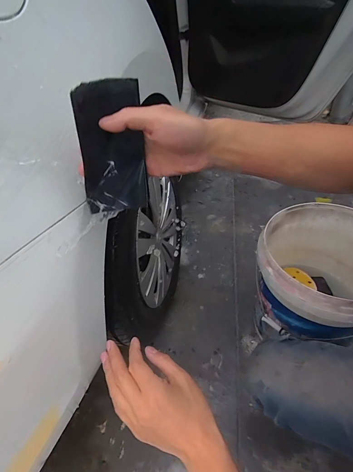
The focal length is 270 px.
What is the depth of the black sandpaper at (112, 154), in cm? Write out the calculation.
Edges: (103, 79), (119, 211)
True size ≈ 14.7 cm
Size in the image = √((119 - 103)² + (211 - 79)²) = 133 px
Distance = focal length × true size / size in the image = 270 × 14.7 / 133 = 29.8 cm
